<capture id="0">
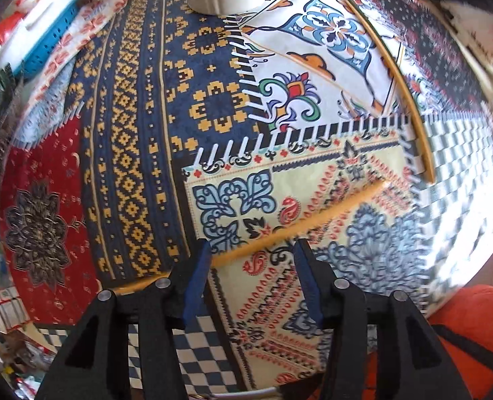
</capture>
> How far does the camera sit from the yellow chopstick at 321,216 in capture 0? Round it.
about 5 inches
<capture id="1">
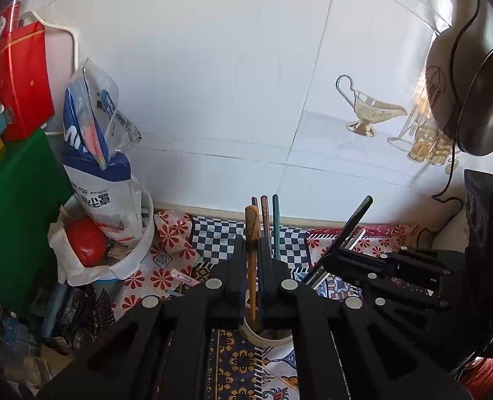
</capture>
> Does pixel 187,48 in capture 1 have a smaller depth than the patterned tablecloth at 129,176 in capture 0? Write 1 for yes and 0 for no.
0
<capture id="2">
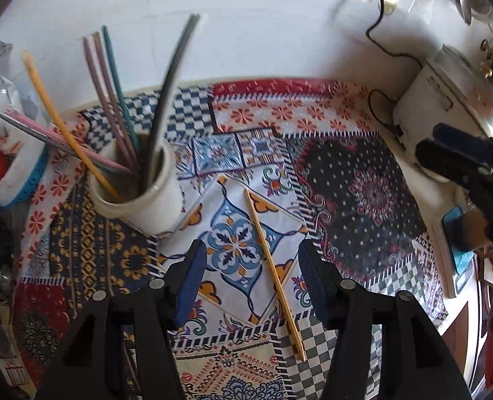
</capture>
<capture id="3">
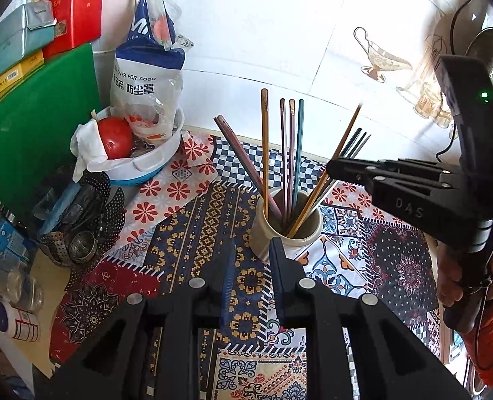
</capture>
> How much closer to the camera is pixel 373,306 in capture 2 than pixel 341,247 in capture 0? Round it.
2 inches
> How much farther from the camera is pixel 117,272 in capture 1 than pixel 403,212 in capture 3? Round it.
6 inches
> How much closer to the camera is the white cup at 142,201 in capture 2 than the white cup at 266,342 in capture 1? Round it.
2 inches
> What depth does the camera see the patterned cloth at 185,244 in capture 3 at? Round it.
about 12 inches
